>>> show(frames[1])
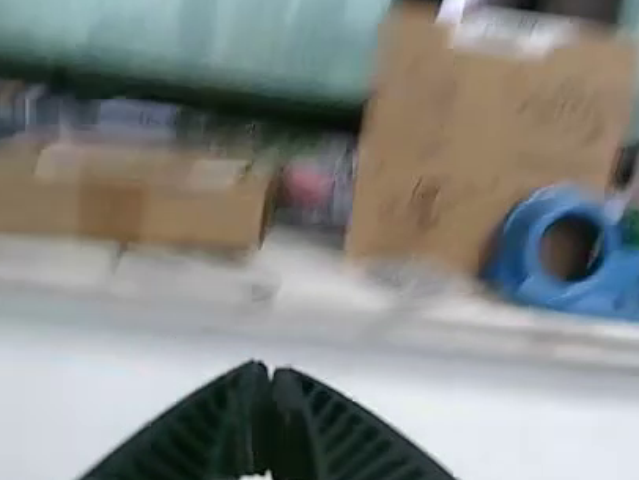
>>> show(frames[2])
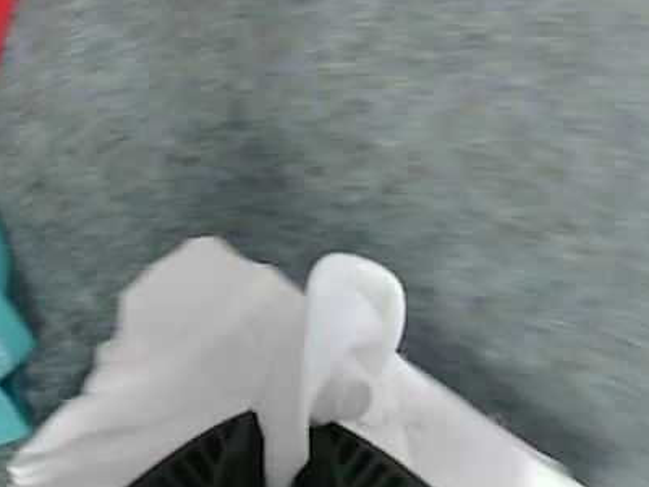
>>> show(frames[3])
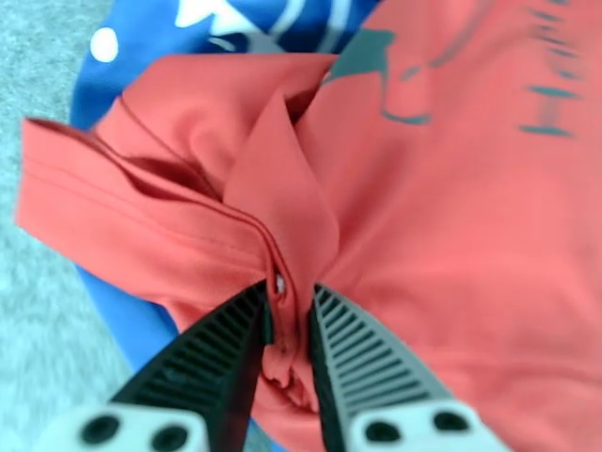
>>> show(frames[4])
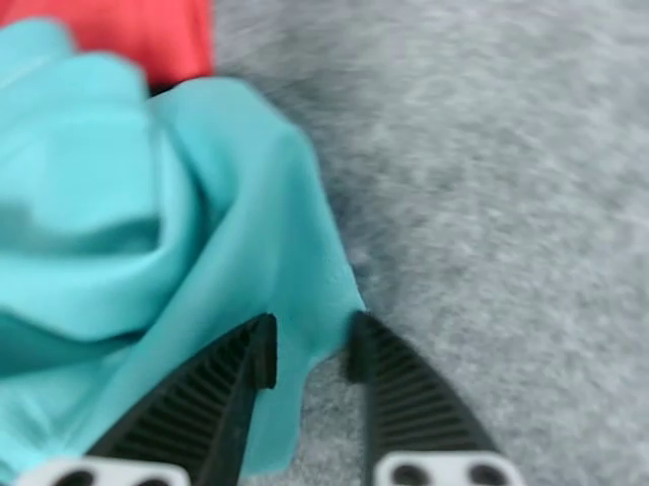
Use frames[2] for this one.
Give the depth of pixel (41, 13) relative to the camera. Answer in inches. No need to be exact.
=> 11
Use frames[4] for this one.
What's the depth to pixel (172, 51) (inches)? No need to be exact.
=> 6
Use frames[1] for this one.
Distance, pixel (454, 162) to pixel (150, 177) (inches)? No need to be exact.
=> 9
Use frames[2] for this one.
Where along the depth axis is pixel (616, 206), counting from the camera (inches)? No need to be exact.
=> 10
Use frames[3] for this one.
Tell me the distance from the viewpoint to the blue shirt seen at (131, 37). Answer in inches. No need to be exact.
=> 6
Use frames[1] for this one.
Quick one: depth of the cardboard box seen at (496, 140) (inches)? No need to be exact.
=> 21
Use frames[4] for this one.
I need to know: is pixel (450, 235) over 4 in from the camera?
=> yes
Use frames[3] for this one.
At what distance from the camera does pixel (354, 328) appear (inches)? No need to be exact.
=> 4
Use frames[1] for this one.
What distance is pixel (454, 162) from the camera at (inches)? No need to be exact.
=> 21
